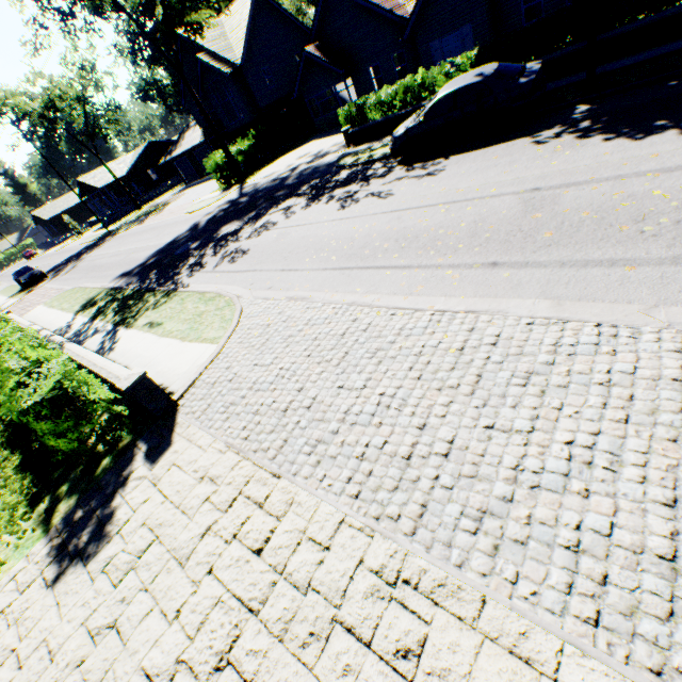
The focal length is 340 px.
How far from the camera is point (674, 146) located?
618cm

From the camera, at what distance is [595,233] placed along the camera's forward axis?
530 centimetres

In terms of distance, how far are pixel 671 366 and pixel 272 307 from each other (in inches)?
267

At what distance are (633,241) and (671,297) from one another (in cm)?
134

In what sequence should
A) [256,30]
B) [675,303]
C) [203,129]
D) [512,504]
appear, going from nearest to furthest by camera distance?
[512,504] < [675,303] < [256,30] < [203,129]

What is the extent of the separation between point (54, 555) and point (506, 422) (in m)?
6.47

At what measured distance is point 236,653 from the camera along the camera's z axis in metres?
3.11

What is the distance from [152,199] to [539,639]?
6029 cm

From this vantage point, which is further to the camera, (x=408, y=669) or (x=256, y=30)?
(x=256, y=30)

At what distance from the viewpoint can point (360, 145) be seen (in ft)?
57.4

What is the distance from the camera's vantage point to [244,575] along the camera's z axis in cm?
360

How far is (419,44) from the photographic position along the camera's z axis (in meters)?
20.8

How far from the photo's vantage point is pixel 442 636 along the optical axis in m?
2.62

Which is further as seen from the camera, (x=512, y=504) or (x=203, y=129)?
(x=203, y=129)

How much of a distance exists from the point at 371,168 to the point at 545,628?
47.2 ft

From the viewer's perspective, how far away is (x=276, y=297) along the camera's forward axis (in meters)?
8.28

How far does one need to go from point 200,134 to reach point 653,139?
142 ft

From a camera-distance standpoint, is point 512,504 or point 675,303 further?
point 675,303

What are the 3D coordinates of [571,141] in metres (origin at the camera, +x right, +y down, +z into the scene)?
(5.46, -4.73, 8.07)

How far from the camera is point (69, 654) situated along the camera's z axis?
3750mm

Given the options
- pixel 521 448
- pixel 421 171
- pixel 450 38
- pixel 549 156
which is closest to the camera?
pixel 521 448

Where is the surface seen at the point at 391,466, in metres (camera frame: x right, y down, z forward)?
(0.57, 1.40, 3.81)

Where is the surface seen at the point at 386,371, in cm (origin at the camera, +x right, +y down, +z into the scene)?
(65, 43, 486)
